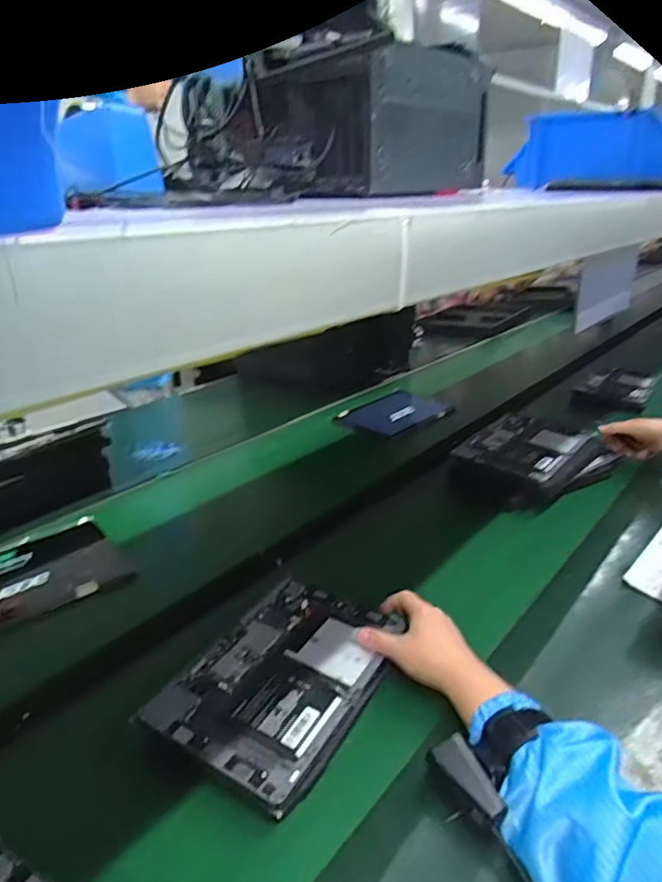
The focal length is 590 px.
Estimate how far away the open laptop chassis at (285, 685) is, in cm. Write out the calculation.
Endpoints: (400, 619), (263, 810)
True size ≈ 24.1 cm
Size in pixels = √((400 - 263)² + (810 - 619)²) = 235 px
Distance from the camera = focal length × true size / size in pixels = 590 × 24.1 / 235 = 60.5 cm
